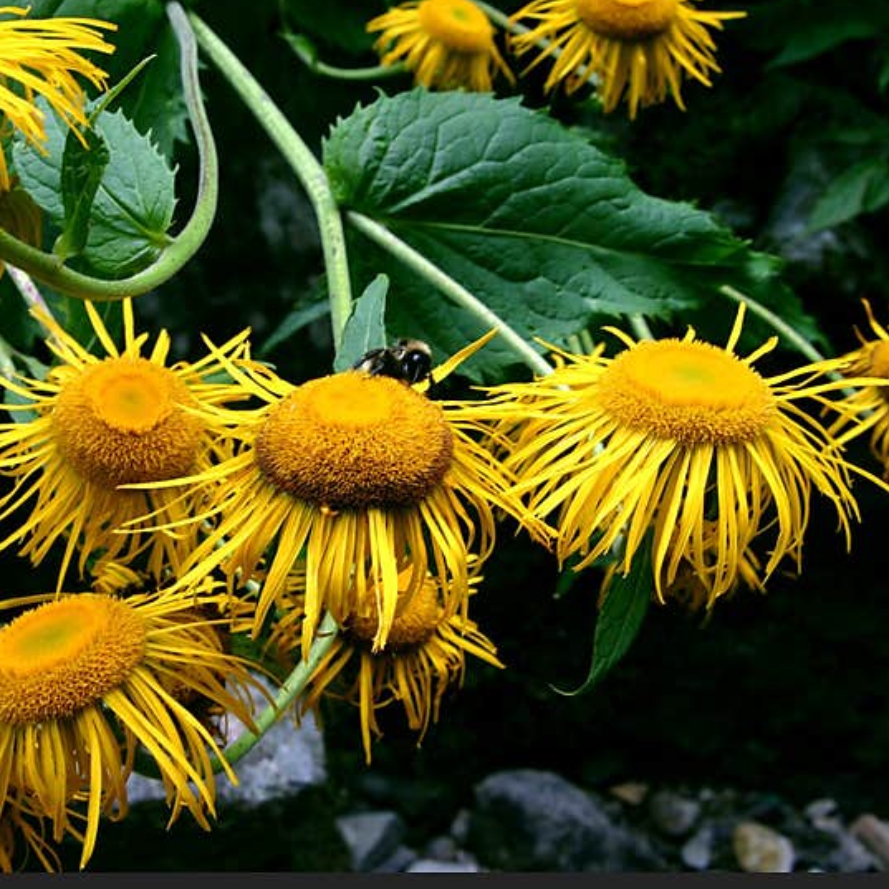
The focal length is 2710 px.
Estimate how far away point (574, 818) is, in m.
0.81
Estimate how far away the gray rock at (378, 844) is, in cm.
80.1
